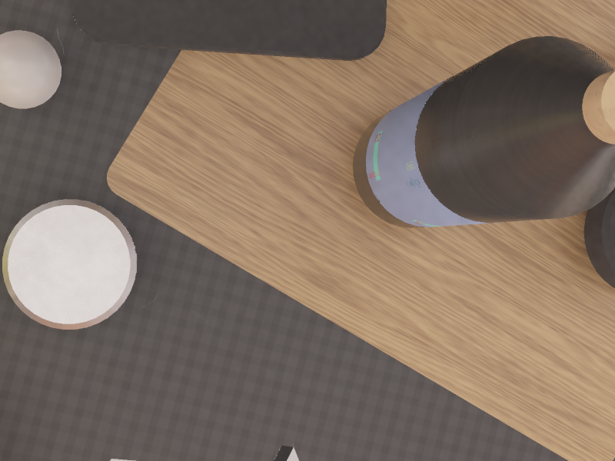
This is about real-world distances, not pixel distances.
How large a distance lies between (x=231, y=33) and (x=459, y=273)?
0.781 feet

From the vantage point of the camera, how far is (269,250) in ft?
2.13

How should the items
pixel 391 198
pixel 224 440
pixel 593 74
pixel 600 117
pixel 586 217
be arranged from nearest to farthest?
pixel 600 117
pixel 593 74
pixel 391 198
pixel 224 440
pixel 586 217

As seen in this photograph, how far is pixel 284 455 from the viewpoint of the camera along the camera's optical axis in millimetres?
346

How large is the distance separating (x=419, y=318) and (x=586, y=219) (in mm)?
147

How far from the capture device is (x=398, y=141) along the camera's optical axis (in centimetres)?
54.1

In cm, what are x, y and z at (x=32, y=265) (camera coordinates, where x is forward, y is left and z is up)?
(58.7, 17.6, -2.2)

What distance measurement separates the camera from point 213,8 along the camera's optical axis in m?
0.63

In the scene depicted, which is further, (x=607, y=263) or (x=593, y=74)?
(x=607, y=263)

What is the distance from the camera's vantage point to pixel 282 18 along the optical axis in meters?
0.64

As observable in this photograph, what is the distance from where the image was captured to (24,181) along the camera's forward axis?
62.1 centimetres

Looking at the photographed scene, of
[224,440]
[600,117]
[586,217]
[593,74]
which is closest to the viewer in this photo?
[600,117]

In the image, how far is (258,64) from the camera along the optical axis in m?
0.65

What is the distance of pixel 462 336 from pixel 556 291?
0.08 metres

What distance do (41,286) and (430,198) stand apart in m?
0.26

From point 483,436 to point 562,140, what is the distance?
13.50 inches

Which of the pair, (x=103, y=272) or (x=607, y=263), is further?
(x=607, y=263)

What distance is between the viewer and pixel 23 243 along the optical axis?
0.59m

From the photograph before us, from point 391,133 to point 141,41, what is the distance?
19.0 centimetres

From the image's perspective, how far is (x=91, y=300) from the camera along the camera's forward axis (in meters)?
0.59

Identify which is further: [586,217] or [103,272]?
[586,217]

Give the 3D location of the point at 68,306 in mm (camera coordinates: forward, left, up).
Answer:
(590, 155, -49)

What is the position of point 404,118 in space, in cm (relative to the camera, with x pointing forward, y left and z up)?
(54.2, -5.8, 6.6)
